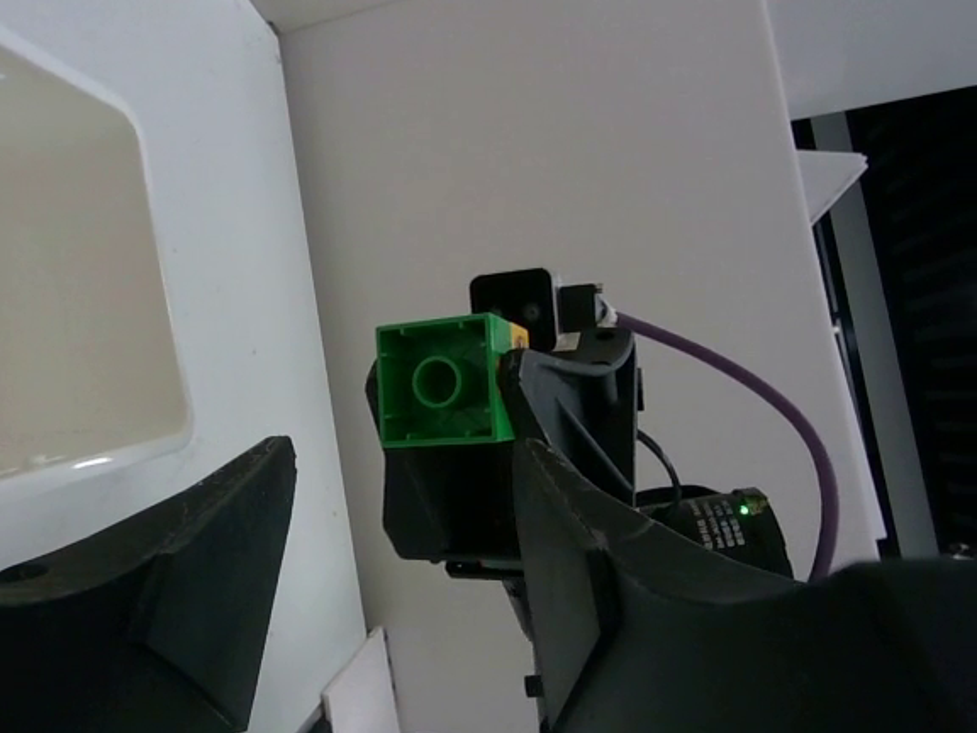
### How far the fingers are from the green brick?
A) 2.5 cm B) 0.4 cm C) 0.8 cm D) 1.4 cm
A

